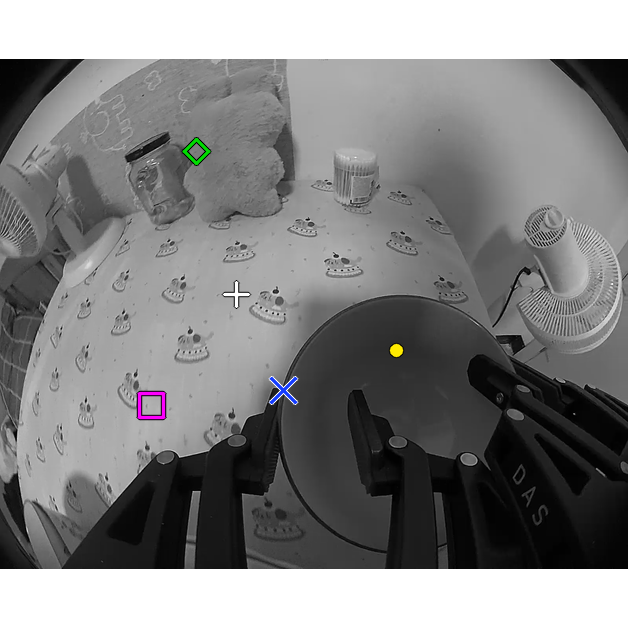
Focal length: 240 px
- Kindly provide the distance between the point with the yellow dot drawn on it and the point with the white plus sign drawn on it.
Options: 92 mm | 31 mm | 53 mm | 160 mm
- 160 mm
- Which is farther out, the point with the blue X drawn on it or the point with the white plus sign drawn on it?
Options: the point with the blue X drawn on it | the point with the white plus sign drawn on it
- the point with the white plus sign drawn on it
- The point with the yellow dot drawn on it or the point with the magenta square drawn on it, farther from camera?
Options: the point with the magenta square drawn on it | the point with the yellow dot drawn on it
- the point with the magenta square drawn on it
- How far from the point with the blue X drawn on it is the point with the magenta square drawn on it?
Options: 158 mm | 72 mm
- 158 mm
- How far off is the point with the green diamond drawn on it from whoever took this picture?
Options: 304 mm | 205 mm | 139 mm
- 205 mm
